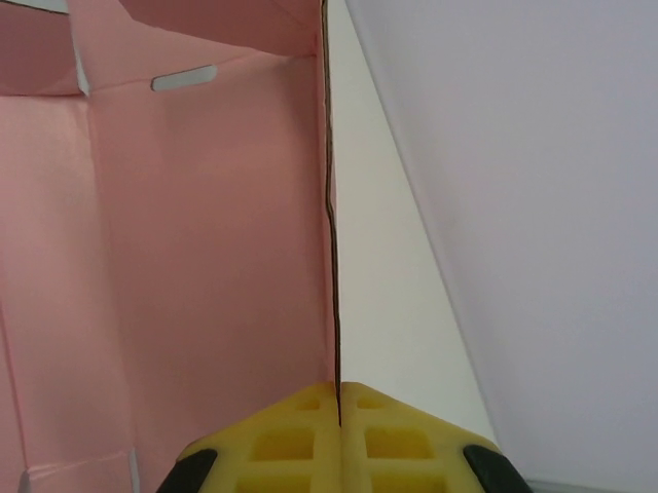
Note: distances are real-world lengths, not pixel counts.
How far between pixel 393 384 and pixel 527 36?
0.379 meters

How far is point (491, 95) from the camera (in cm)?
44.2

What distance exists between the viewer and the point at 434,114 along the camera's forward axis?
48.2 cm

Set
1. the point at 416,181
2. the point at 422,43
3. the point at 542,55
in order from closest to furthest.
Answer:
the point at 542,55, the point at 422,43, the point at 416,181

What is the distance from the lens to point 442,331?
0.513 metres

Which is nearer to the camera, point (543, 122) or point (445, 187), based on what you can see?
point (543, 122)

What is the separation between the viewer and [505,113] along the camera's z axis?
441 mm

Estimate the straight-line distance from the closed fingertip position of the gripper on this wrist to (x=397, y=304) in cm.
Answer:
35.3

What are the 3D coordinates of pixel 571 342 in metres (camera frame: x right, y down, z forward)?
(0.293, 0.117, 0.486)

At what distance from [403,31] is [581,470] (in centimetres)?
61.4

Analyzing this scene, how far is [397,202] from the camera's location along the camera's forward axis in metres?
0.482

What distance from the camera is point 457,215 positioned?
0.509m

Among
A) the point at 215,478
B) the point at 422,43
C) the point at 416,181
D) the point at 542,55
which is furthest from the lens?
the point at 416,181

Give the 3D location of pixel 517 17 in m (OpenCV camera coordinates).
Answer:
(0.189, -0.233, 0.404)

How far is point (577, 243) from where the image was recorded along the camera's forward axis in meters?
0.445

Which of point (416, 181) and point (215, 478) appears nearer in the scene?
point (215, 478)

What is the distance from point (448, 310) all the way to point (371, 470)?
507mm

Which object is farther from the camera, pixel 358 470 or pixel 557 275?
pixel 557 275

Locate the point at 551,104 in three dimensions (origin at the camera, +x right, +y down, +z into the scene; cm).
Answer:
(22.9, -14.8, 41.3)

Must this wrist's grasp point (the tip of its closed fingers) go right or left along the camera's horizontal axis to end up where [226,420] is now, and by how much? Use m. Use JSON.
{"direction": "left", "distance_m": 0.036}

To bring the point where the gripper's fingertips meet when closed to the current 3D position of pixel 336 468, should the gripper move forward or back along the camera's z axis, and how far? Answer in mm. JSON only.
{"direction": "back", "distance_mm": 35}

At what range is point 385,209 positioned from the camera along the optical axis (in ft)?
1.492

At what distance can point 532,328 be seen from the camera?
0.506m

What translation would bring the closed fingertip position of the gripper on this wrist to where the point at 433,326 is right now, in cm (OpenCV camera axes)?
(12.5, 6.3, 40.1)

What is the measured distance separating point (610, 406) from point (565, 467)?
126mm

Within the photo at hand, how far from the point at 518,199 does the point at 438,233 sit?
0.108 metres

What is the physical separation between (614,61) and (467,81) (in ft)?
0.449
